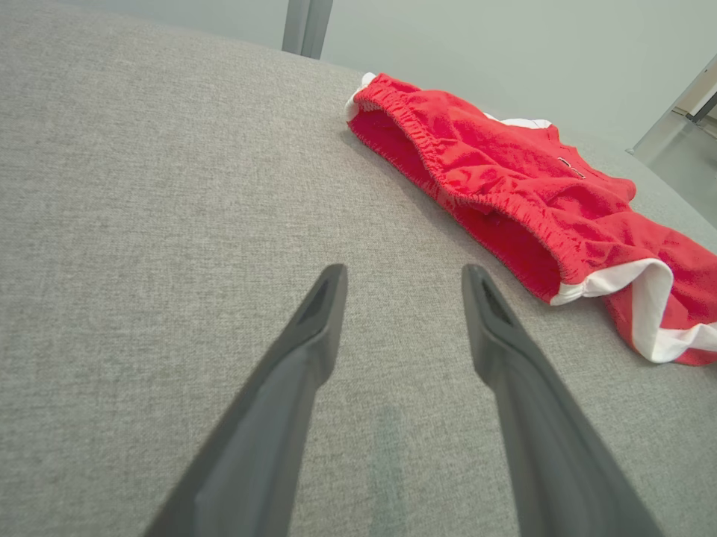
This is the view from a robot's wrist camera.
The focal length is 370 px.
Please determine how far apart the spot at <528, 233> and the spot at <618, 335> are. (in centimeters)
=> About 9.2 centimeters.
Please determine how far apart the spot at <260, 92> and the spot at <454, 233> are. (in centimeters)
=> About 17.4 centimeters.
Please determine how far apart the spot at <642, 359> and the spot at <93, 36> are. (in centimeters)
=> About 43.3 centimeters.
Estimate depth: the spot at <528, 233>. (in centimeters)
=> The spot at <528, 233> sits about 21.4 centimeters away.
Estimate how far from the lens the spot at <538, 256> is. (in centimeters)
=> Its depth is about 21.0 centimeters.
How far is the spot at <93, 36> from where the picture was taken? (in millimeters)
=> Roughly 259 millimeters from the viewpoint.
